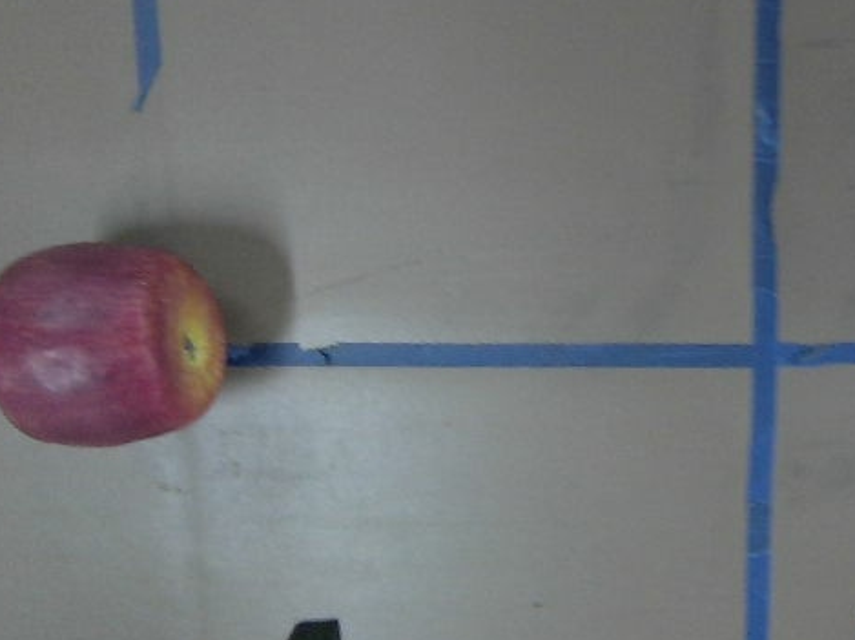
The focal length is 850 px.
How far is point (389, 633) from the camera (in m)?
0.368
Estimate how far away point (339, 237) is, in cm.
34.1
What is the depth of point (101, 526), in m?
0.369
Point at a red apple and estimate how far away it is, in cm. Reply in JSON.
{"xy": [101, 341], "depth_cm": 28.6}
